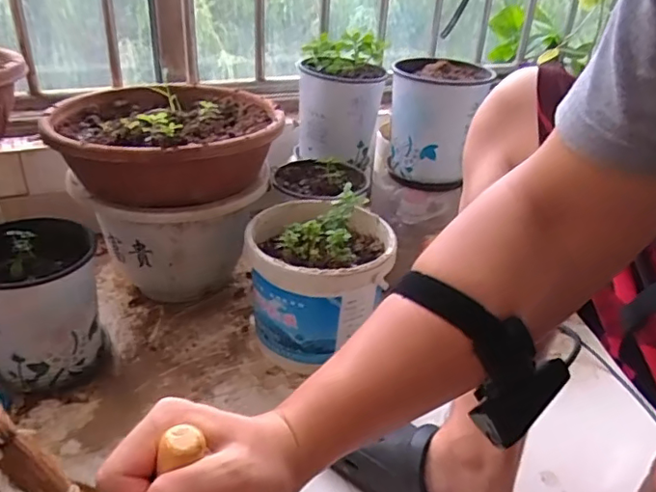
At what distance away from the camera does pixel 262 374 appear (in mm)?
770

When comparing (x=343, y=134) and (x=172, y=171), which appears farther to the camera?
(x=343, y=134)

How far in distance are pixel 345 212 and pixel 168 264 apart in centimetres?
27.6

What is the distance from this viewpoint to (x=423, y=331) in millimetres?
349

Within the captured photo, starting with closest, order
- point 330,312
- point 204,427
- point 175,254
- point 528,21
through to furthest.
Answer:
point 204,427 → point 330,312 → point 175,254 → point 528,21

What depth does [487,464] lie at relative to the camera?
538 mm

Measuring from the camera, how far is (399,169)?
3.030 feet

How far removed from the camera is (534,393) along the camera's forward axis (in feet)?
1.22

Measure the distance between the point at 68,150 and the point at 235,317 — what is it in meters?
0.35

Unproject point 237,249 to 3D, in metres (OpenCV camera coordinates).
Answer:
(-0.144, 0.005, 0.890)

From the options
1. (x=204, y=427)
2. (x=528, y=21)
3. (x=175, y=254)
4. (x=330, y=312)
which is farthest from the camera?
(x=528, y=21)

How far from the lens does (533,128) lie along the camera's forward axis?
53.2cm

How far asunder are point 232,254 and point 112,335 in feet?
0.71

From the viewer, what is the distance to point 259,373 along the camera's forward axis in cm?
77.1

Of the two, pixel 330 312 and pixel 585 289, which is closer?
pixel 585 289

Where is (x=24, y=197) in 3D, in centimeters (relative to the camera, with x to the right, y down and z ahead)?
(-52.6, -8.4, 96.4)

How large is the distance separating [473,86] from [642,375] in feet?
1.67

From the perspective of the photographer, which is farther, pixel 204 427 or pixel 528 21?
pixel 528 21

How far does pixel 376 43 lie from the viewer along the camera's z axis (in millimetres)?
988

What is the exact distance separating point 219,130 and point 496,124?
444 mm

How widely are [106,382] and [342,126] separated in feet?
1.79

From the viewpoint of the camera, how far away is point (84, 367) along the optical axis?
737 mm

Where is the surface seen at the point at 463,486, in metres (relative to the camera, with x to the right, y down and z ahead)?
(0.132, 0.235, 0.542)
